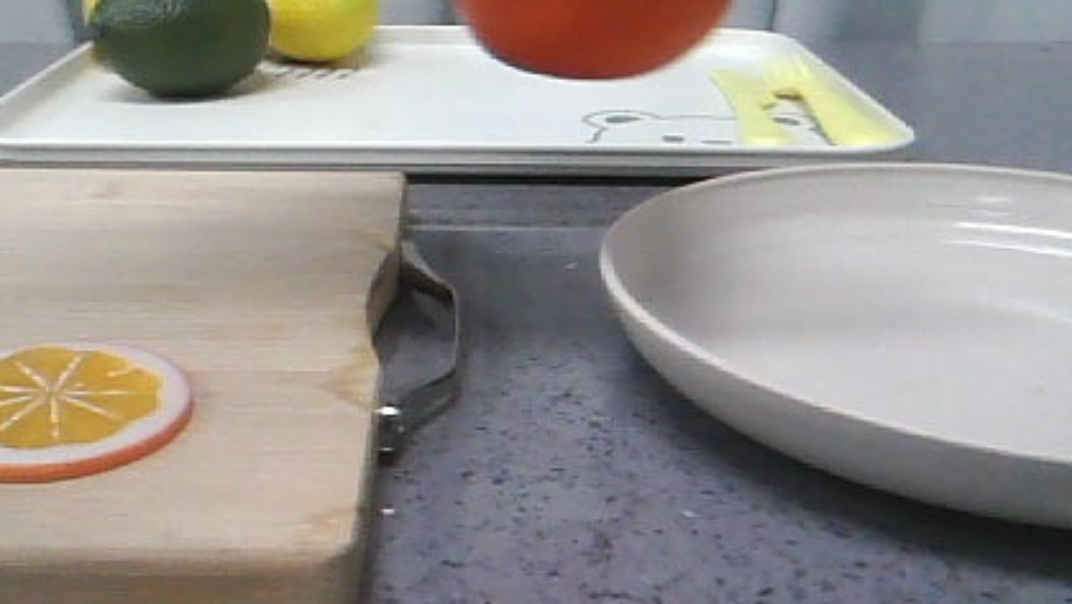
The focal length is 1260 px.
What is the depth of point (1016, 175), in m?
0.39
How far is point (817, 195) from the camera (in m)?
0.40
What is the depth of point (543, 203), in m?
0.48
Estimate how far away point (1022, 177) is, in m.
0.39
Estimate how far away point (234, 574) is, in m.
0.22
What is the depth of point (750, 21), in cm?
75.2
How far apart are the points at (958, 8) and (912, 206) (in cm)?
48.5
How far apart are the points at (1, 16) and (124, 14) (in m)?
0.23
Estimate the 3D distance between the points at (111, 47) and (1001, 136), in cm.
57.0
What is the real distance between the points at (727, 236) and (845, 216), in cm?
4.4
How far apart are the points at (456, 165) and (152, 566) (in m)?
0.29
